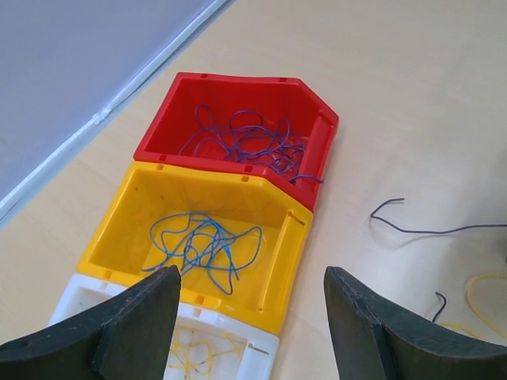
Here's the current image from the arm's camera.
the yellow bin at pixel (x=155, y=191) L/R of the gripper ... Left.
end effector to the yellow bin axial ... 19.5 centimeters.
